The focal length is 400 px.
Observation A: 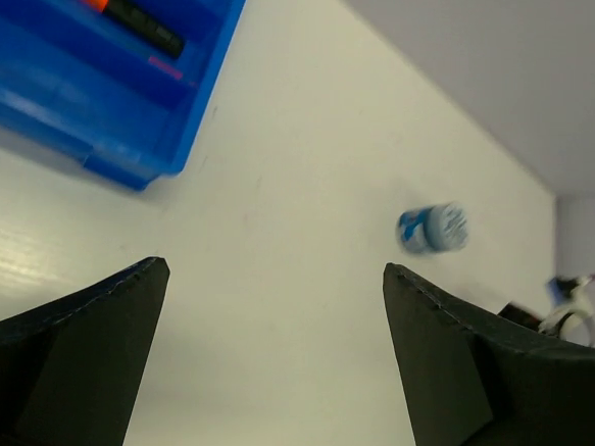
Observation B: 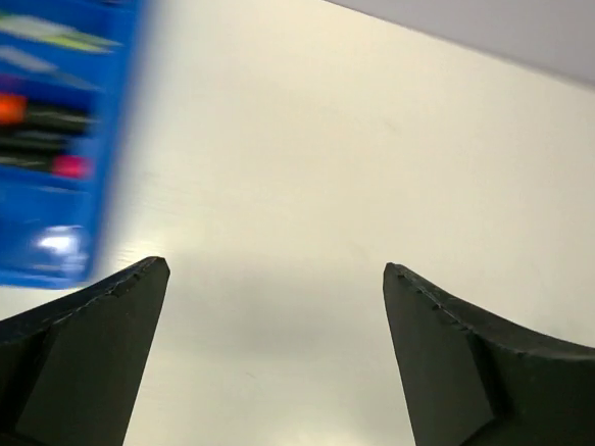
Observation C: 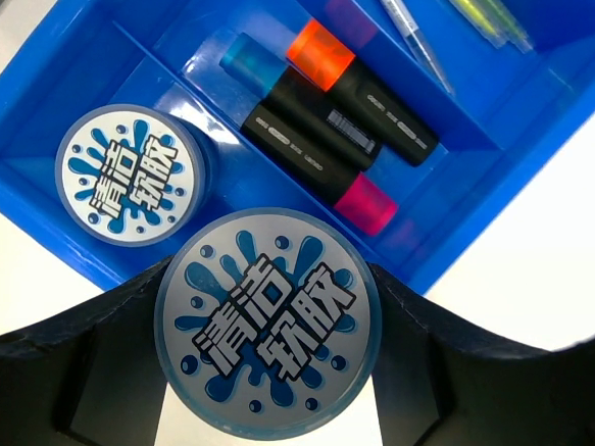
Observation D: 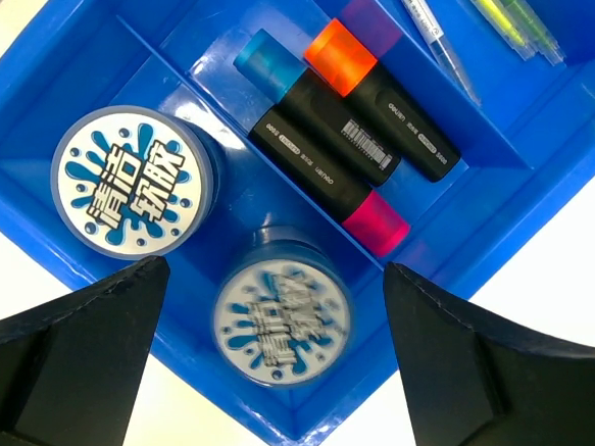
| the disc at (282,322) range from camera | 18 cm |
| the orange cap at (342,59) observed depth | 22 cm |
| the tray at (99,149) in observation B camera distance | 33 cm |
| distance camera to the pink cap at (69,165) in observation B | 38 cm |
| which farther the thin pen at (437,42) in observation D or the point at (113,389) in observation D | the thin pen at (437,42) in observation D |
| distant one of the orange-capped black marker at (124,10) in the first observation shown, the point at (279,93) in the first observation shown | the point at (279,93) in the first observation shown |
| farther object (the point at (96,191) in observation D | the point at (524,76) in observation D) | the point at (524,76) in observation D |
